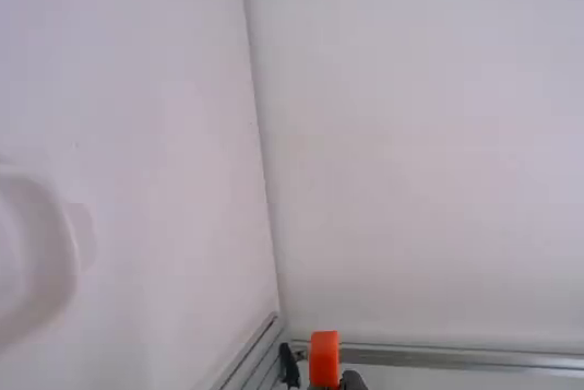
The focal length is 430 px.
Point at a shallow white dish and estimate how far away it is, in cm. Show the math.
Location: (26, 268)
Edge pixels: (26, 174), (26, 333)
Size in pixels = 333 - 174 = 159 px
Real size ~ 13.3 cm
Distance from the camera = focal length * real size / size in pixels = 430 * 13.3 / 159 = 36.0 cm
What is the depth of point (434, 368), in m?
0.936
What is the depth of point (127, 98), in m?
0.510
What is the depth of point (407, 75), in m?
0.815
